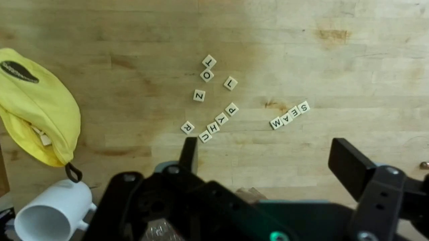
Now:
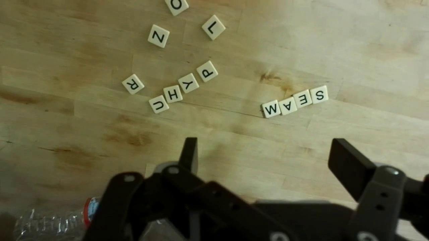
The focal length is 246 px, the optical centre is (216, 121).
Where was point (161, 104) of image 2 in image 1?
[206, 136]
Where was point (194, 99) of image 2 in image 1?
[227, 128]
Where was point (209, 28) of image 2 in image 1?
[228, 84]
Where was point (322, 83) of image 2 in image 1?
[303, 100]
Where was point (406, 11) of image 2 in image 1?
[338, 49]
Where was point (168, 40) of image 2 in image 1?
[205, 96]
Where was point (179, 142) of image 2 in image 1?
[221, 158]
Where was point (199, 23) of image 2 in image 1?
[221, 83]
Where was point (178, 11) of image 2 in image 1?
[208, 79]
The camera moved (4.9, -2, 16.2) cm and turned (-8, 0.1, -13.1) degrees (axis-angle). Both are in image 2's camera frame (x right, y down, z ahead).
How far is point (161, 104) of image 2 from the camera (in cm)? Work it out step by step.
Match in image 1: (206, 136)
Lens distortion: small
With the camera's turn undone = (206, 136) rotated by (8, -0.1, 13.1) degrees = (206, 99)
Disparity in x = 206 − 161 = 45 px
Pixels from centre = 206 − 216 = -10 px
Depth = (focal length × move right − pixels from centre × move ahead) ÷ disparity = (246 × 4.9 − (-10) × 16.2) ÷ 45 = (1205.4 − (-162)) ÷ 45 = 1367.4 ÷ 45 = 30.4 cm
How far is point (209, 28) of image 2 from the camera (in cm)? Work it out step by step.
Match in image 1: (228, 84)
Lens distortion: small
With the camera's turn undone = (228, 84) rotated by (8, -0.1, 13.1) degrees = (240, 52)
Disparity in x = 240 − 209 = 31 px
Pixels from centre = 240 − 216 = 24 px
Depth = (focal length × move right − pixels from centre × move ahead) ÷ disparity = (246 × 4.9 − 24 × 16.2) ÷ 31 = (1205.4 − 388.8) ÷ 31 = 816.6 ÷ 31 = 26.3 cm
